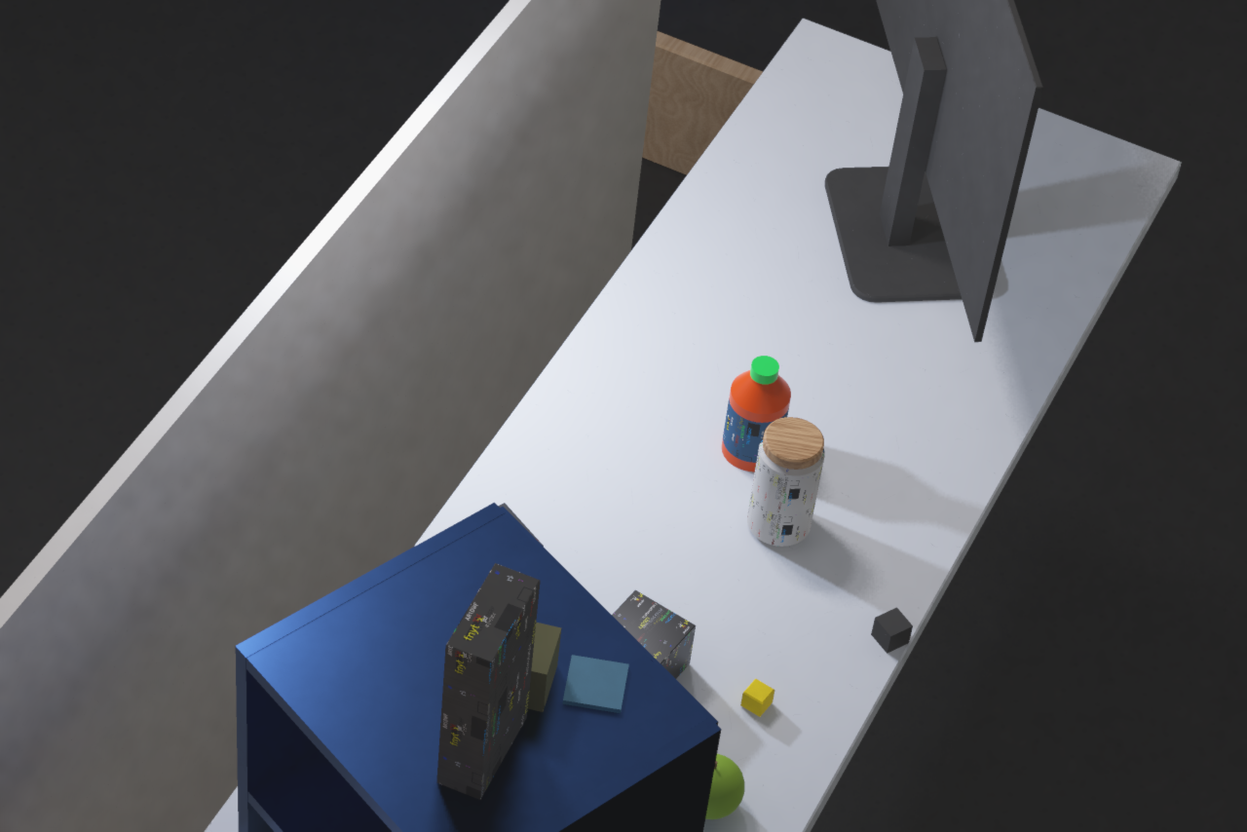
Input: How far away from the viewer does the box located at (487, 680) sit (feet)?
Output: It's about 7.9 ft away.
Input: How far away from the viewer does the tile located at (595, 684) sit (feet)?
Output: It's about 8.5 ft away.
Input: How far away from the viewer does the block located at (891, 630) sit (feet)?
Output: It's about 10.3 ft away.
Input: How far away from the viewer does the jar located at (786, 481) sit (feet)?
Output: It's about 10.4 ft away.
Input: How far away from the viewer does the surface at (705, 247) sit (feet)?
Output: It's about 11.7 ft away.
